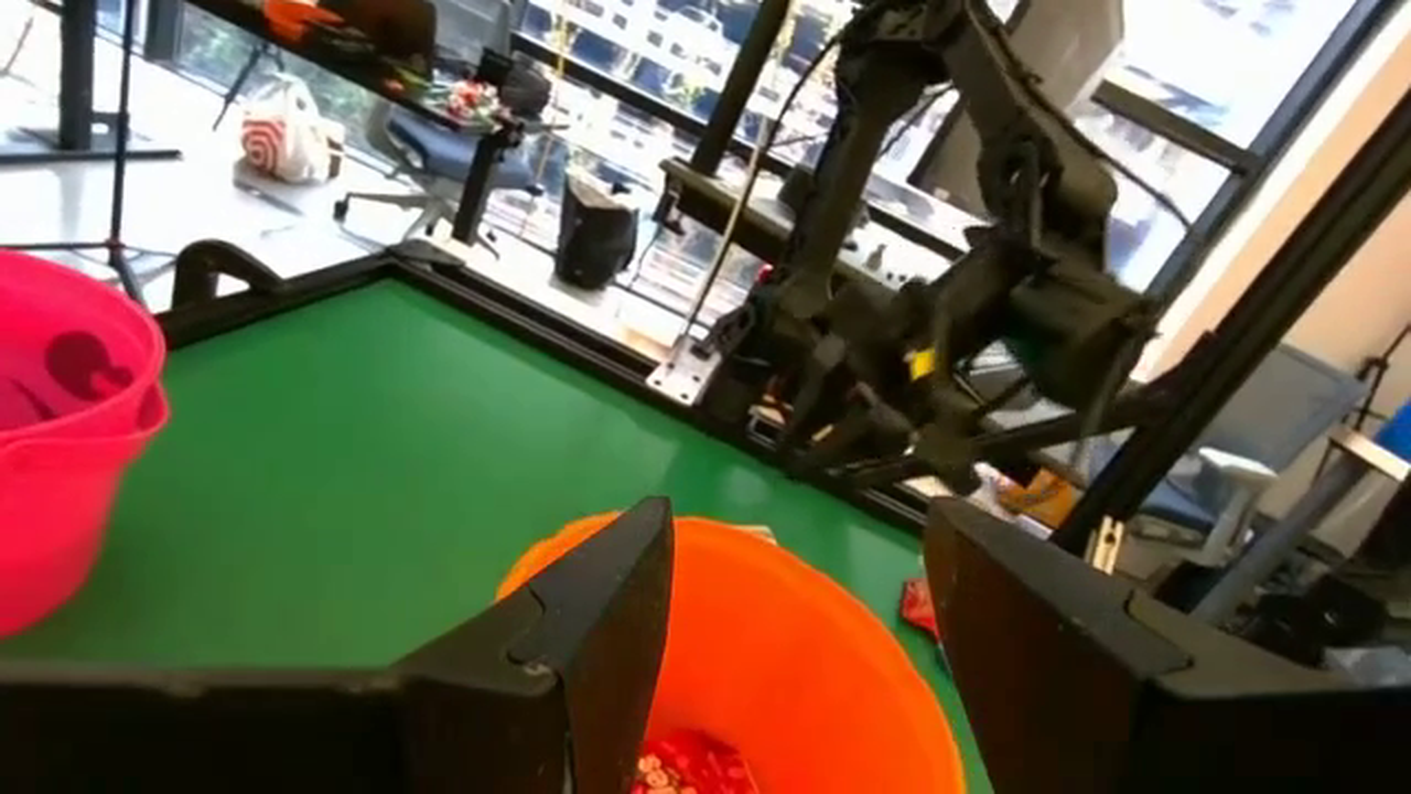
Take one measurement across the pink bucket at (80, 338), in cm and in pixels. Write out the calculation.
Real size ≈ 13.3 cm
Edge pixels: (83, 276), (83, 581)
Apparent size = 581 - 276 = 305 px
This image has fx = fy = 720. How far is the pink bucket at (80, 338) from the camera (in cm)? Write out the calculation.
Depth = focal length * real size / apparent size = 720 * 13.3 / 305 = 31.4 cm
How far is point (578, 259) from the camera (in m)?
3.179
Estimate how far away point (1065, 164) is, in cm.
42.7
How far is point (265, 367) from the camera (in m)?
0.498
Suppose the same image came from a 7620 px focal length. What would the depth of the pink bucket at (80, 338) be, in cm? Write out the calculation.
Depth = focal length * real size / apparent size = 7620 * 13.3 / 305 = 332.3 cm
